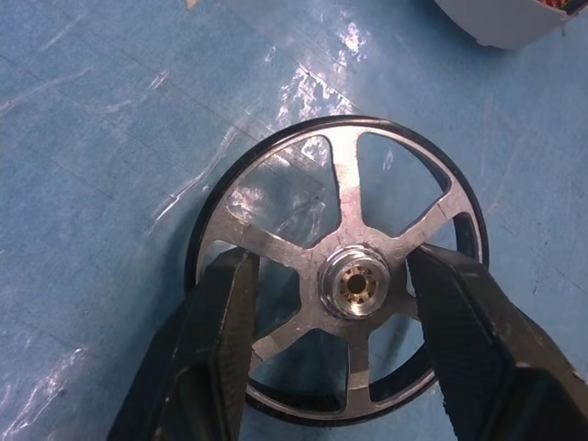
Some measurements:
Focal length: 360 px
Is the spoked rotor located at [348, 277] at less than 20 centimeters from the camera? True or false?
True
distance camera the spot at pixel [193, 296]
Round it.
The camera is 8 centimeters from the spot at pixel [193, 296].
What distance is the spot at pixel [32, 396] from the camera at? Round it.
About 9 centimeters from the camera.
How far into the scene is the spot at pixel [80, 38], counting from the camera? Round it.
Looks like 11 centimeters.
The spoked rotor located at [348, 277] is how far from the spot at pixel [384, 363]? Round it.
4 centimeters
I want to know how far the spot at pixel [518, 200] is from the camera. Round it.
16 centimeters from the camera.
